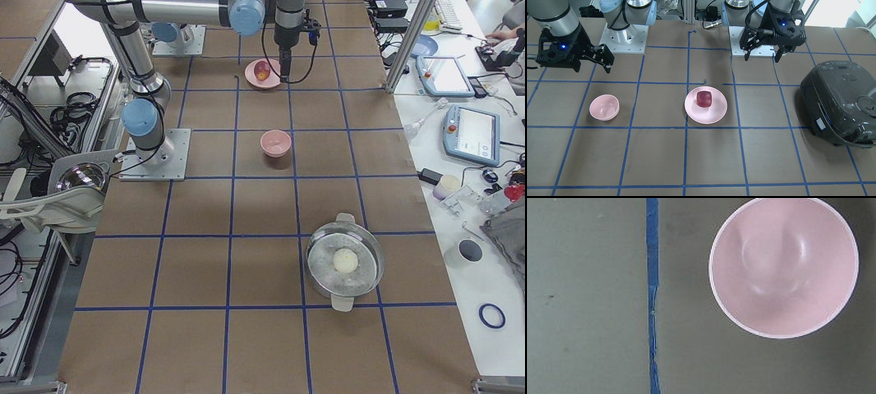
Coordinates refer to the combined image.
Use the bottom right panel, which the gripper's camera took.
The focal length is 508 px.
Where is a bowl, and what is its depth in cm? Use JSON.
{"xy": [784, 265], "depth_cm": 45.2}
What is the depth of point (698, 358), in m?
0.472
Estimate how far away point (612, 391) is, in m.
0.477
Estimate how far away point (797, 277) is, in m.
0.451
